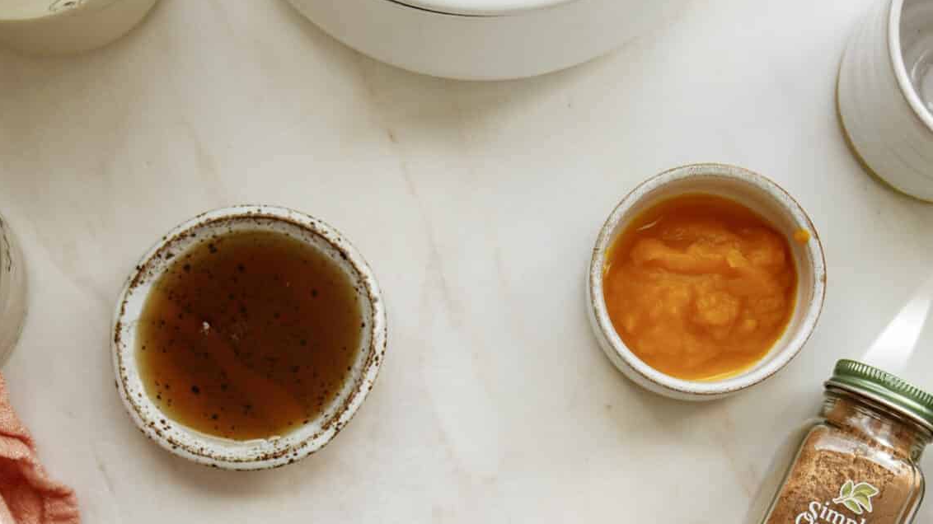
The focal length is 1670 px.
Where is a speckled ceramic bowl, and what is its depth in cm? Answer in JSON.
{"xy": [247, 446], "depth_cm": 56.8}
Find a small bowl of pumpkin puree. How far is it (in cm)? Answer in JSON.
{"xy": [705, 281], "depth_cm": 57.7}
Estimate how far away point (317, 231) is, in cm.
57.0
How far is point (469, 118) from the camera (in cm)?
59.6
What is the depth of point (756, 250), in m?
0.58
